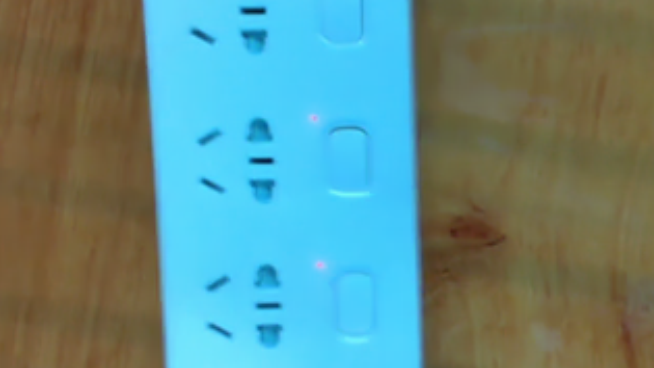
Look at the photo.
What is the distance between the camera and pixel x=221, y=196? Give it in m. 0.277
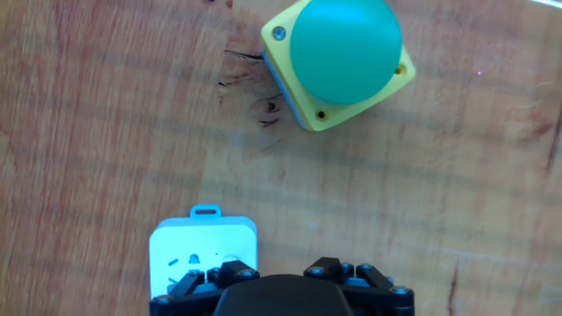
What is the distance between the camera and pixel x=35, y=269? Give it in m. 0.297
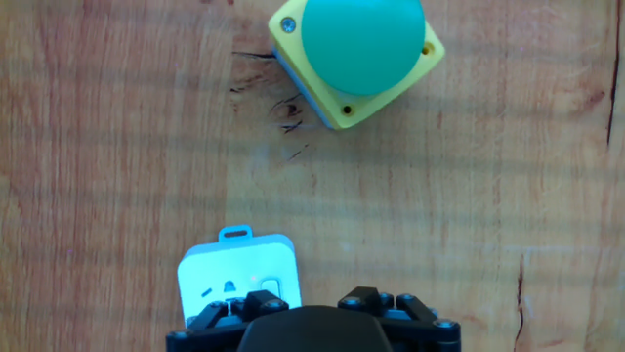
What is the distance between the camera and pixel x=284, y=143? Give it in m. 0.302
